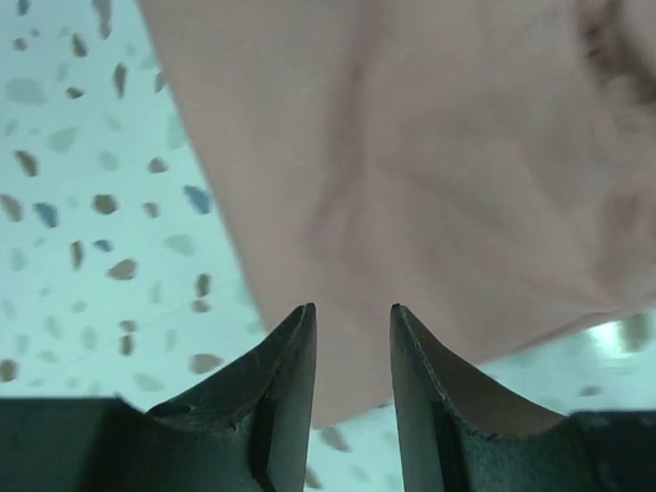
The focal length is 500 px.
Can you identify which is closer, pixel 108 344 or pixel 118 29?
pixel 118 29

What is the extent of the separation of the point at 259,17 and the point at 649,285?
0.223m

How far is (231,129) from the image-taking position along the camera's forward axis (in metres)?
0.263

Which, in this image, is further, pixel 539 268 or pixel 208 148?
pixel 208 148

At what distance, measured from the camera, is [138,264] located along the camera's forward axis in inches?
11.53

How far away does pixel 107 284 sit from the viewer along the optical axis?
0.989 ft

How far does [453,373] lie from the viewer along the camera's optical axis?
0.092 metres

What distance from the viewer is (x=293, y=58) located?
248mm

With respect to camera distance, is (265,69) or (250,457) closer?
(250,457)

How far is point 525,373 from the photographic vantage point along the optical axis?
237 millimetres

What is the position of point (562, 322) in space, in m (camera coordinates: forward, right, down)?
(0.228, 0.111, 0.036)

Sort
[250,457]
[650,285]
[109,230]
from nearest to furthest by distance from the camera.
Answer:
[250,457] → [650,285] → [109,230]

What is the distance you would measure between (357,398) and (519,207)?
5.03 inches

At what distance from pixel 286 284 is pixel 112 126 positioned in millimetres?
132

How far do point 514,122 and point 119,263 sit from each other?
228 millimetres

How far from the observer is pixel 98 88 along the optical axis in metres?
0.284

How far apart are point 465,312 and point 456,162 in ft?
0.238

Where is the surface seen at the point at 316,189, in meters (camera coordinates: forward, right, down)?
(0.254, -0.005, -0.028)

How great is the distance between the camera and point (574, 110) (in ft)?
0.703

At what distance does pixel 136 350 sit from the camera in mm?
302

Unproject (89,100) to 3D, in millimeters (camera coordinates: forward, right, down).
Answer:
(286, -133, -81)

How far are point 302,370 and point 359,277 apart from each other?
0.144m

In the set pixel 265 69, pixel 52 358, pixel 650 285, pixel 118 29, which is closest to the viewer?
pixel 650 285
